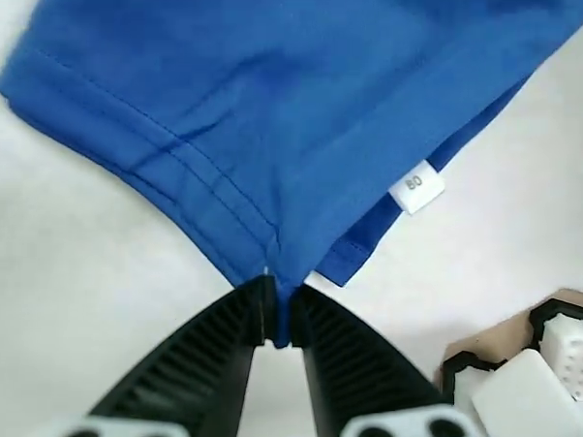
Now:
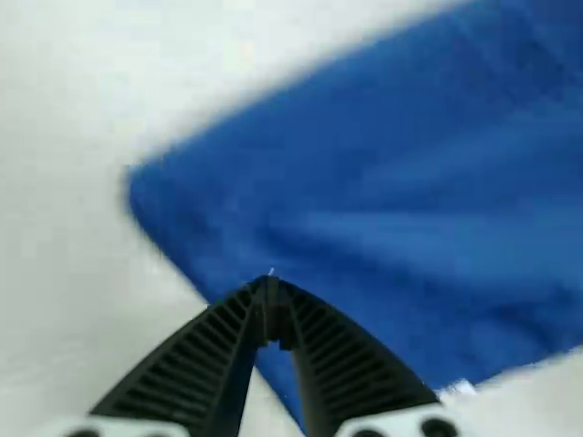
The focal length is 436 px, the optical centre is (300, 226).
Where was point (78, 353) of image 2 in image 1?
out of view
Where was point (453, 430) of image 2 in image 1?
on the gripper
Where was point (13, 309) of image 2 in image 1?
out of view
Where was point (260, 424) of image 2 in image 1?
[123, 296]
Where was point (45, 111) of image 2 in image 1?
out of view
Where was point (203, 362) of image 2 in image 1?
on the gripper
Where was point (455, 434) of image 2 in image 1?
on the gripper
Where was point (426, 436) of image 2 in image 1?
on the gripper
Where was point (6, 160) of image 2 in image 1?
out of view
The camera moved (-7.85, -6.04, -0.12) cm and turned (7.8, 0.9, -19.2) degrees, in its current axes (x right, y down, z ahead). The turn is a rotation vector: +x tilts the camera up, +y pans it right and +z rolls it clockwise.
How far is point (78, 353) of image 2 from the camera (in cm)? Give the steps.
In image 1: out of view, so can't triangulate
Depth ≈ 19.2 cm
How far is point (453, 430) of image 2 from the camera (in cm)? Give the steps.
In image 1: it moves with the camera, so can't triangulate
Depth ≈ 7.6 cm
